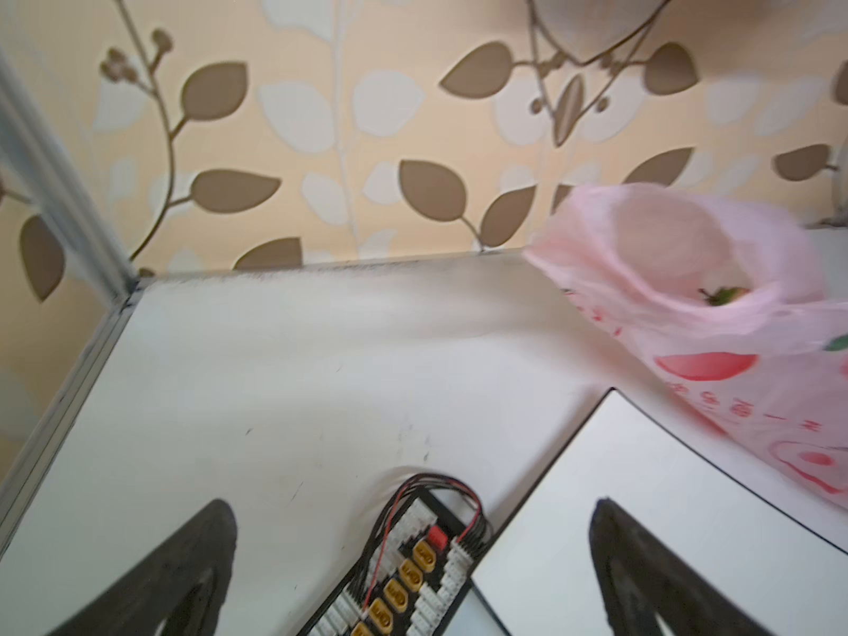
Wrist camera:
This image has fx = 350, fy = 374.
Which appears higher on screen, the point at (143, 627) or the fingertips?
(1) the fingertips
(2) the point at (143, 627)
1
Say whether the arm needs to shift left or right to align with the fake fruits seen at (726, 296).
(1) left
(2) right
2
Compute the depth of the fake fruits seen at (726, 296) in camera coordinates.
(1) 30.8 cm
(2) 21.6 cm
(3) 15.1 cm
2
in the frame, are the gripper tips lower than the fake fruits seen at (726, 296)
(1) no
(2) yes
2
